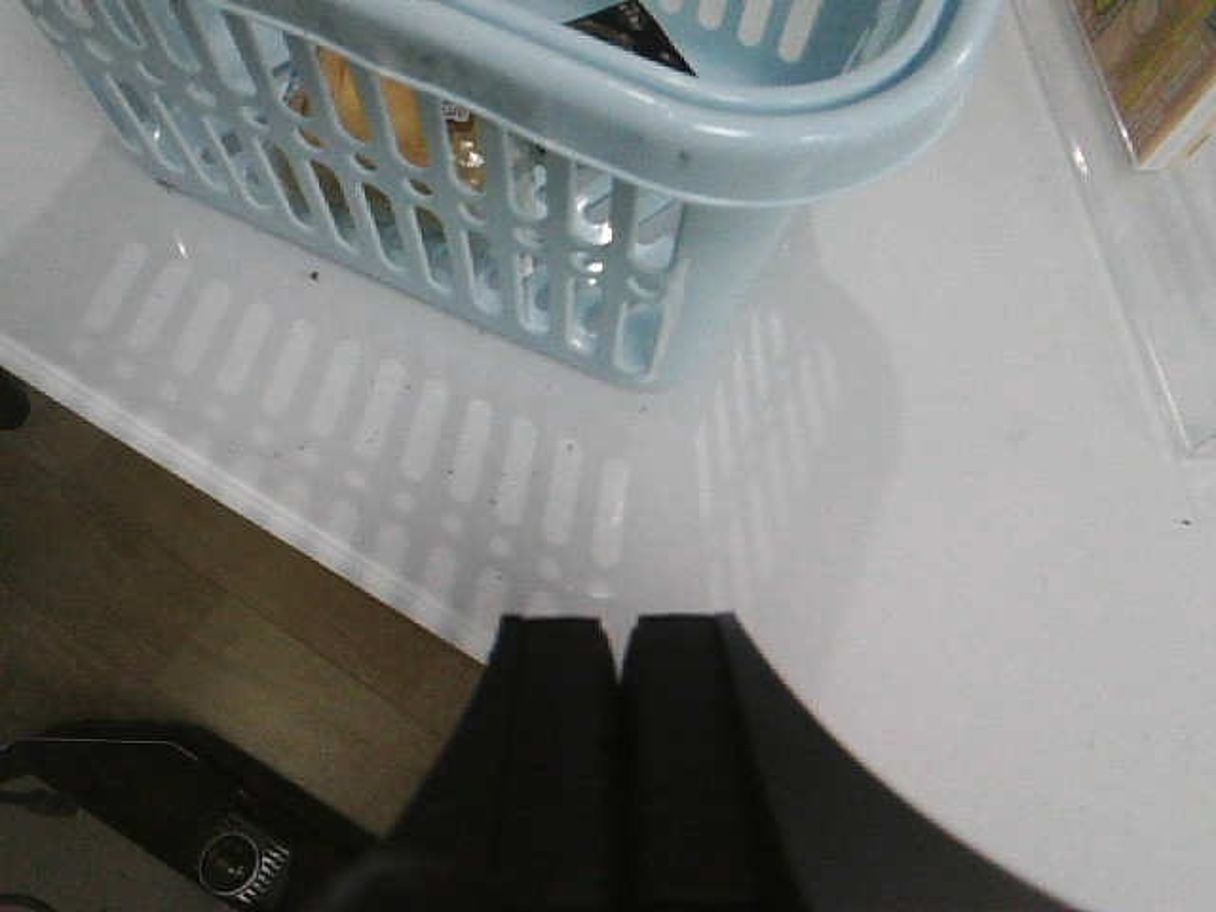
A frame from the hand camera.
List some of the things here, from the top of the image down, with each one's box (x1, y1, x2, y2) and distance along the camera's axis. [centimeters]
1. light blue plastic basket: [25, 0, 999, 388]; 19.8 cm
2. clear plastic tray: [1016, 0, 1216, 456]; 42.6 cm

